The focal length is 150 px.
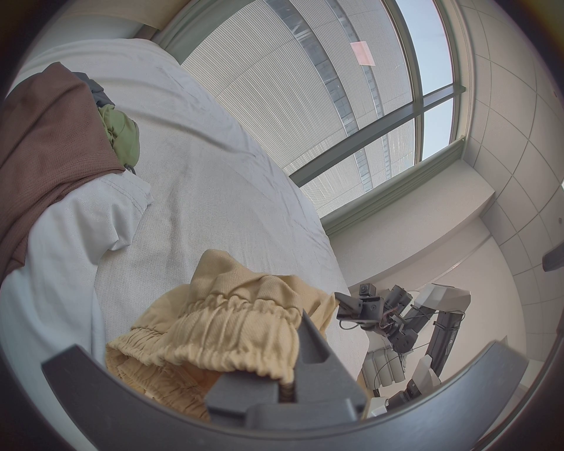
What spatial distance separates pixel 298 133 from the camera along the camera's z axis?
1.15m

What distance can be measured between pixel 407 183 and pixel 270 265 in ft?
7.22

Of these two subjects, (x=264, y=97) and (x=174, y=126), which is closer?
(x=174, y=126)

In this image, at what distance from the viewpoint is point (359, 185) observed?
1684 millimetres

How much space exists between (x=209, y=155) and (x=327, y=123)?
1.16 meters

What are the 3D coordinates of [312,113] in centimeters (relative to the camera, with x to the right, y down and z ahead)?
(24.1, -89.2, 102.6)

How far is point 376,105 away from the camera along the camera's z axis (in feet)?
3.37

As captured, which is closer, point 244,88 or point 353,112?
point 244,88

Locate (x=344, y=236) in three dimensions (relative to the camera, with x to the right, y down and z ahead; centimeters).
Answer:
(88.5, 14.7, 208.8)

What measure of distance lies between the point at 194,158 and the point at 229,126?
0.48m

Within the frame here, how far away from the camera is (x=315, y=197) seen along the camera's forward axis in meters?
1.69

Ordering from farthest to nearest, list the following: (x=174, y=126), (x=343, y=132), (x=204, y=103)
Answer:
(x=343, y=132) > (x=204, y=103) > (x=174, y=126)

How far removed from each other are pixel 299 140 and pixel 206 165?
1088mm

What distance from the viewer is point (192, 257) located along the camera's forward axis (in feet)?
0.69

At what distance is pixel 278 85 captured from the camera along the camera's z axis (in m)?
0.81

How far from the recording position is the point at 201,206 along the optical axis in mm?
275

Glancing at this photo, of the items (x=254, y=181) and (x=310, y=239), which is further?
(x=310, y=239)

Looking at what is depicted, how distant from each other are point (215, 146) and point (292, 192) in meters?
0.69

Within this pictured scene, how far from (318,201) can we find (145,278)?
5.766ft

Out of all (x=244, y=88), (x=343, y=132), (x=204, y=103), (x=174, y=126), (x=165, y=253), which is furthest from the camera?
(x=343, y=132)

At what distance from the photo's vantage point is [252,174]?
578 millimetres

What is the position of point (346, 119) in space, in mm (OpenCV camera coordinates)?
(565, -941, 1118)

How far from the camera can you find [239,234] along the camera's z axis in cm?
33.9
